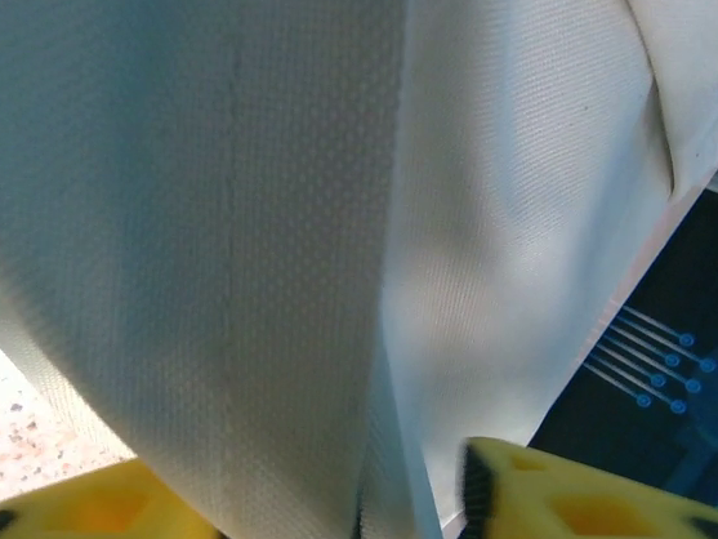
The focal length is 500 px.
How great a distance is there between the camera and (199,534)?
73 millimetres

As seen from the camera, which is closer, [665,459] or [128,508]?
[128,508]

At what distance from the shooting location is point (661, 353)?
762 millimetres

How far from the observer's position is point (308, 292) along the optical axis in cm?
6.4

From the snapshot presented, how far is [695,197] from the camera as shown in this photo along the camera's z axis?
0.749 metres

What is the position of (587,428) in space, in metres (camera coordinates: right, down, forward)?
(0.347, 0.242, 0.768)

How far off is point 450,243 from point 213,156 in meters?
0.099

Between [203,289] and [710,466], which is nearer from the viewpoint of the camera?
[203,289]

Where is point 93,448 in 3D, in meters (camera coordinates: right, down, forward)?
(-0.089, 0.060, 0.163)

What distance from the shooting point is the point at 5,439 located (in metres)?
0.139

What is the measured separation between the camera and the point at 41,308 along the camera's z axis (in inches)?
2.60

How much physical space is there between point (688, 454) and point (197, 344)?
0.840 metres

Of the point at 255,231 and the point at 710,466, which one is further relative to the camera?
the point at 710,466

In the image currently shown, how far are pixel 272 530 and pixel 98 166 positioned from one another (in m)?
0.057

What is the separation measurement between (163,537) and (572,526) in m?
0.056

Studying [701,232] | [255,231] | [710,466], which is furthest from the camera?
[701,232]

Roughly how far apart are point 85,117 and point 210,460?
0.050m

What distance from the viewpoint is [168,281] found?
0.221 feet

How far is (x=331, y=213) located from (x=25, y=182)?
42 millimetres

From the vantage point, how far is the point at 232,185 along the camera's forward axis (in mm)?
64

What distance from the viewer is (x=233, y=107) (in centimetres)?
6.3

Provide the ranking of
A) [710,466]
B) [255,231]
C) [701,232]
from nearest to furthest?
[255,231] < [710,466] < [701,232]

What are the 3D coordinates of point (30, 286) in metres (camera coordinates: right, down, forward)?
(-0.045, 0.002, 0.066)
